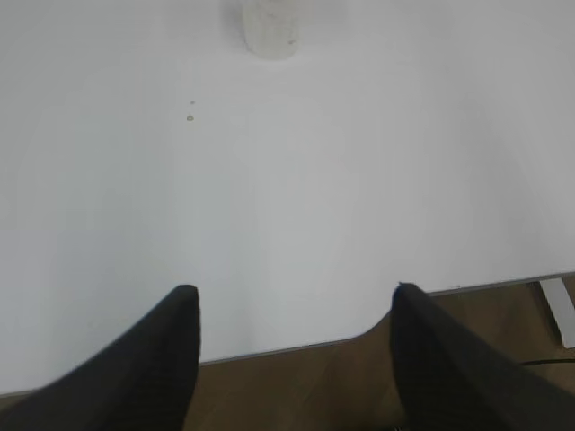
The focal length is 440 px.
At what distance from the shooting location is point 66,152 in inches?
14.88

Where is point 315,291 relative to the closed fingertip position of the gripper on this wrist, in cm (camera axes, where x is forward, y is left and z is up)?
(22.0, -1.9, -3.8)

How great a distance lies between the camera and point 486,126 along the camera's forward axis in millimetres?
422

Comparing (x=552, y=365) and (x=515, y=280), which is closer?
(x=515, y=280)

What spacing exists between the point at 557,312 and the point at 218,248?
117.9cm

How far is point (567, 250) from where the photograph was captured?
0.371 meters

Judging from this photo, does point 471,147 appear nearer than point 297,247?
No

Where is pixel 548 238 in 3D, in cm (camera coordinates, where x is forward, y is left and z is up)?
(37.4, -21.9, -3.1)

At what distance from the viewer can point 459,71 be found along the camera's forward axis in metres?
0.451

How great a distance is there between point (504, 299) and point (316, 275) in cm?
106.5

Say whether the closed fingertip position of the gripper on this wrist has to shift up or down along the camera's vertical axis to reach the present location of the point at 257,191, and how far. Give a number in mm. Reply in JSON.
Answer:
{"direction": "up", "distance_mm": 40}

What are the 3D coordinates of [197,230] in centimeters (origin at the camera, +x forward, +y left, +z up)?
(35.6, 7.3, -2.4)

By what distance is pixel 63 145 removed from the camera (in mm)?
381

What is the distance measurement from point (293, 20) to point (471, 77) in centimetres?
19.1

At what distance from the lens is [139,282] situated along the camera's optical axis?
0.334 meters

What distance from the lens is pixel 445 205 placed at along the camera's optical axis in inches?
15.01

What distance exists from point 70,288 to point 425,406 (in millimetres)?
301

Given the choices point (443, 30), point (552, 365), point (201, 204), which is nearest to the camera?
point (201, 204)

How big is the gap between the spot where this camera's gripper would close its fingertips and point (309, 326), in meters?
0.218

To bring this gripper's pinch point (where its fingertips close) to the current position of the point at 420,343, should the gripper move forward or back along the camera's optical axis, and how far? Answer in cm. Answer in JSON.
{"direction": "back", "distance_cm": 2.4}

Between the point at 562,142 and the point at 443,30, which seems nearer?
the point at 562,142

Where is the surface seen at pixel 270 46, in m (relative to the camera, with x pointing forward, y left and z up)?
(0.424, 0.016, 0.148)

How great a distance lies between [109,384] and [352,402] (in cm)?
111.3

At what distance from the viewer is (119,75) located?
1.373ft

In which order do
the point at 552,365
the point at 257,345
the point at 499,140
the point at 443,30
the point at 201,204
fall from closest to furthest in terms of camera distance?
the point at 257,345
the point at 201,204
the point at 499,140
the point at 443,30
the point at 552,365

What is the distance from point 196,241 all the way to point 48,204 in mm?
122

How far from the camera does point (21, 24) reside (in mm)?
438
